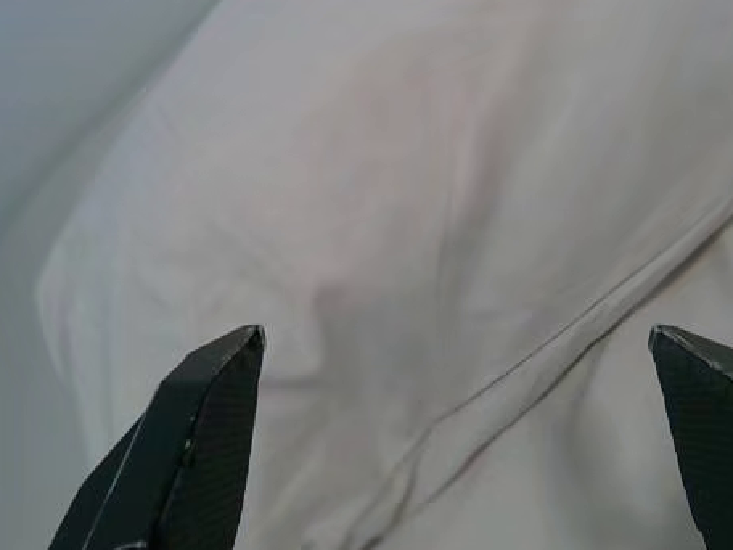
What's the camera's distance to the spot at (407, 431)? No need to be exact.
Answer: 31 cm
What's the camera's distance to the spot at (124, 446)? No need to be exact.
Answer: 8 cm
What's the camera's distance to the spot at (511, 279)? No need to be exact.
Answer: 27 cm
